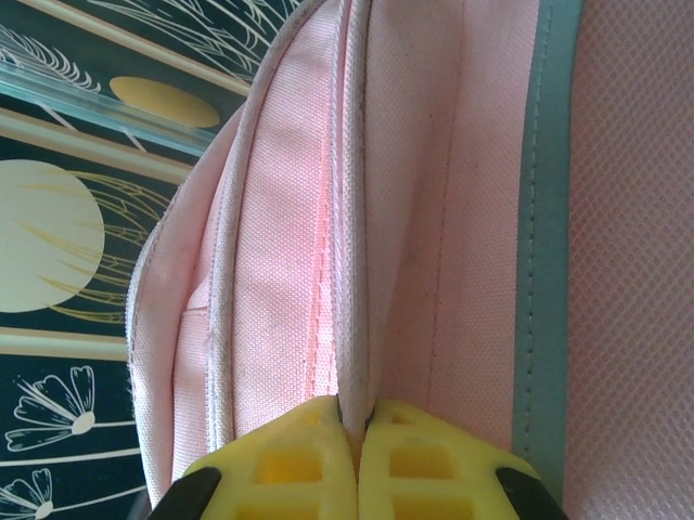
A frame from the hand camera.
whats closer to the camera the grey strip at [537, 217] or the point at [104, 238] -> the grey strip at [537, 217]
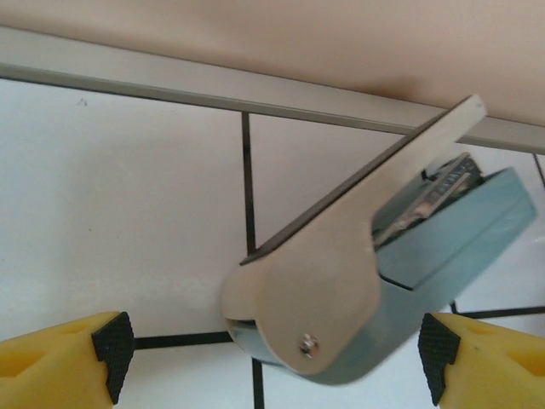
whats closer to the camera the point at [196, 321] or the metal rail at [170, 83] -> the point at [196, 321]
